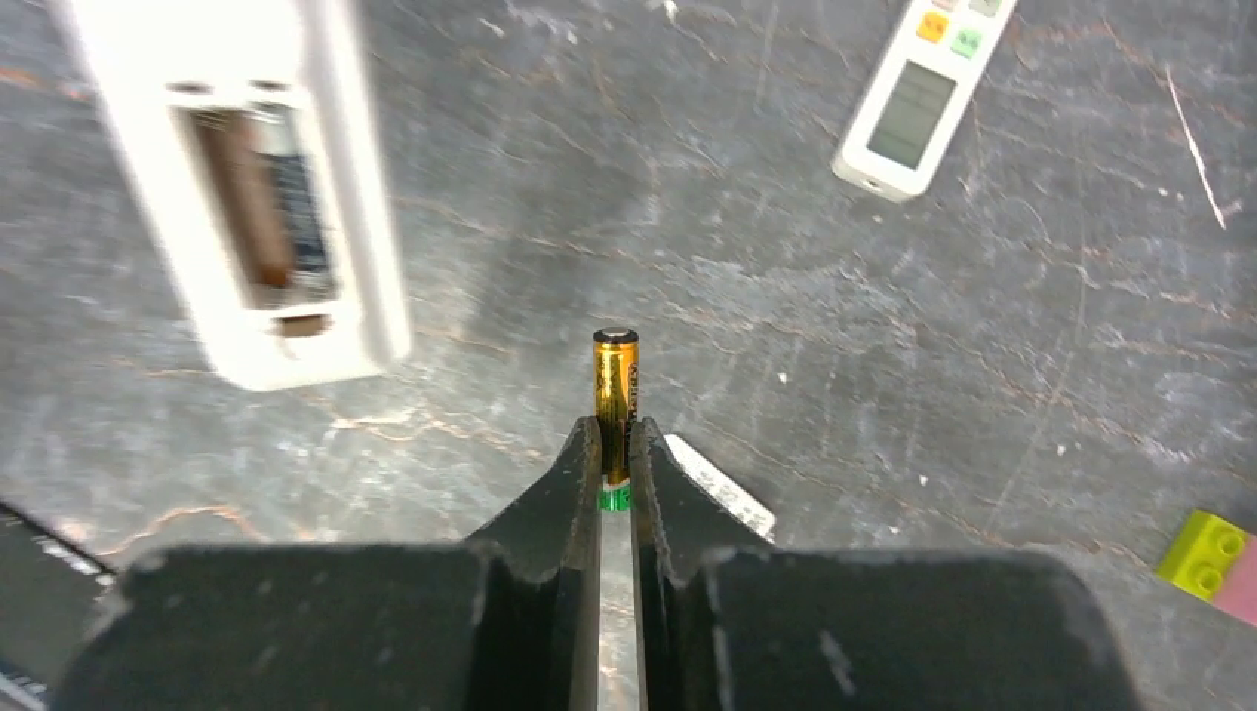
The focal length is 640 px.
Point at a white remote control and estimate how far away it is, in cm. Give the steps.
Position in the image: (909, 111)
Endpoints: (879, 65), (965, 106)
Size in pixels = sqrt((965 - 879)**2 + (106 - 65)**2) = 95 px
Physical size ~ 3.6 cm
Depth = focal length * physical size / size in pixels = 640 * 3.6 / 95 = 24.3 cm
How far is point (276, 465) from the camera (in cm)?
27.5
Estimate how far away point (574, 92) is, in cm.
26.6
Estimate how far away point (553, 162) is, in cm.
26.7
